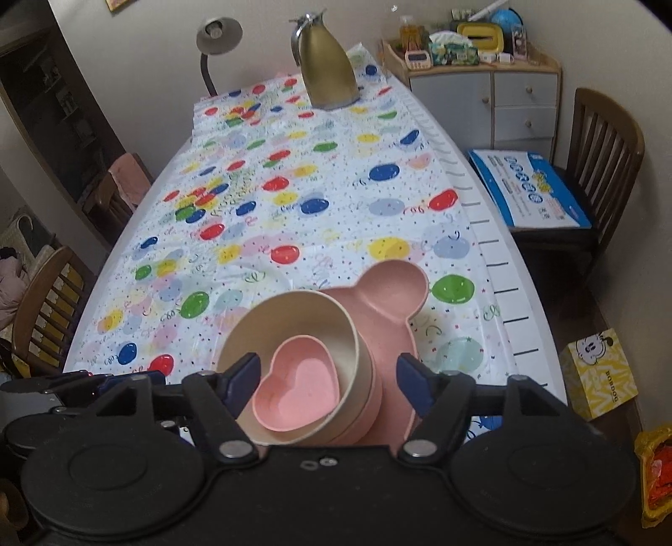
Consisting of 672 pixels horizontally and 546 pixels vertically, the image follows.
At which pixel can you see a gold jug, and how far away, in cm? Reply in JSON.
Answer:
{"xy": [328, 63], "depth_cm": 64.4}

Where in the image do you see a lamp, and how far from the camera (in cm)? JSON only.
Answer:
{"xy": [219, 38], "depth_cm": 66.2}

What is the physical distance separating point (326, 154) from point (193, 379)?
0.569m

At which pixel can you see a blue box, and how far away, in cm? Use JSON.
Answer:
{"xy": [529, 189], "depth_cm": 77.5}

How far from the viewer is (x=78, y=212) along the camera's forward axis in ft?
5.761

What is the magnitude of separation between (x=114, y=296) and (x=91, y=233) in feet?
6.699

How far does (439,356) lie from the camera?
0.929ft

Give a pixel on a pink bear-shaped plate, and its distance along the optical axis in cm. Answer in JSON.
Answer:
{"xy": [390, 289], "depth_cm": 29.1}

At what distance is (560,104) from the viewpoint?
2.482 feet

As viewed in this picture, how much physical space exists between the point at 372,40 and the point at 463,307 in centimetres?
107.9

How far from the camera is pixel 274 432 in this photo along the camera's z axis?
0.195m

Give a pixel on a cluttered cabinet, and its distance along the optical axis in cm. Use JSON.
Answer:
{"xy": [482, 97], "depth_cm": 79.4}

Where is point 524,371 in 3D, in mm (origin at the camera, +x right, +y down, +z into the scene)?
(184, 81, 247)

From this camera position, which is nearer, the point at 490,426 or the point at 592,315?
the point at 490,426

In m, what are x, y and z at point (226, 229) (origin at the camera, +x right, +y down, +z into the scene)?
(-0.178, -0.096, 0.509)

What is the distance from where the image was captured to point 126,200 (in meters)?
1.115

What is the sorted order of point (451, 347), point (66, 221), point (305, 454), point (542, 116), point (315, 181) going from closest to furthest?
point (305, 454) < point (451, 347) < point (315, 181) < point (542, 116) < point (66, 221)

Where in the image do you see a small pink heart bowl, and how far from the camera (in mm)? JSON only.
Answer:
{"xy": [298, 386], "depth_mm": 232}

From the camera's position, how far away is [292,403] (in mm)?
224

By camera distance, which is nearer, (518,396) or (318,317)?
(518,396)

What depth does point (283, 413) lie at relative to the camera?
0.220 m

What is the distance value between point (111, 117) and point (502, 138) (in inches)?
65.16

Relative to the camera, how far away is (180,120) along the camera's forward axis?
111.2cm
